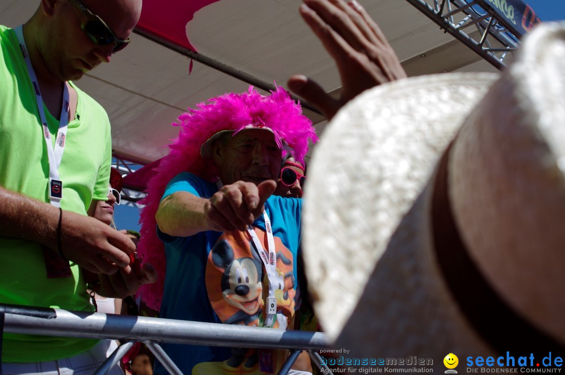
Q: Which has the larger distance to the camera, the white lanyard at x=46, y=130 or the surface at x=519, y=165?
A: The white lanyard at x=46, y=130 is the more distant one.
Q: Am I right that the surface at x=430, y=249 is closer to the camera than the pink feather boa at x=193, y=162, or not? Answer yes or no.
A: Yes.
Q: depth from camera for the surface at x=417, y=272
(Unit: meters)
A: Roughly 0.897m.
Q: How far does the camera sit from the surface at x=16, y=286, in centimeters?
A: It's about 138.2cm away.
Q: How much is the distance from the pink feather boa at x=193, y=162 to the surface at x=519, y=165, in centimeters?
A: Looks like 121.5cm.
